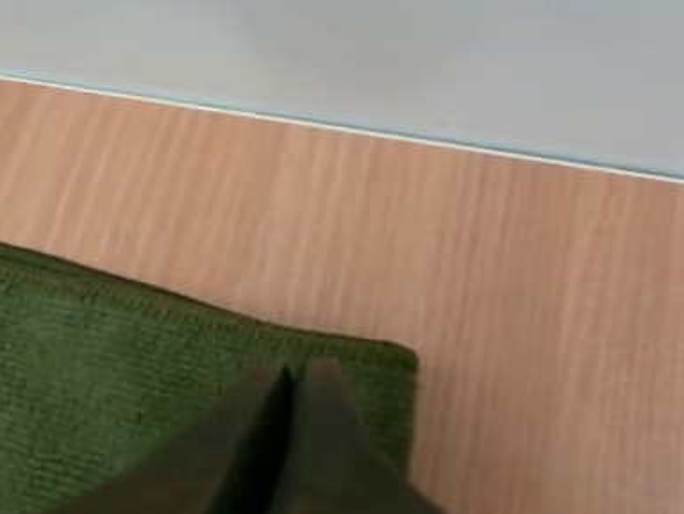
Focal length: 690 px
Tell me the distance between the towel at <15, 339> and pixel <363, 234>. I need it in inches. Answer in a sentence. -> The direct distance between the towel at <15, 339> and pixel <363, 234> works out to 3.7 in.
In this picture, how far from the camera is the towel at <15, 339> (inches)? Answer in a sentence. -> The towel at <15, 339> lies at roughly 7.3 in from the camera.
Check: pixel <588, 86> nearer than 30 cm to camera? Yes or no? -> yes
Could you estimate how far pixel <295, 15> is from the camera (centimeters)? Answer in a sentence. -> Pixel <295, 15> has a depth from the camera of 15.5 cm.
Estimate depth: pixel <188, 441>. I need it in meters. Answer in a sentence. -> Relative to the camera, pixel <188, 441> sits at a depth of 0.086 m.
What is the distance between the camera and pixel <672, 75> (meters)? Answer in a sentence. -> The camera sees pixel <672, 75> at a depth of 0.143 m.
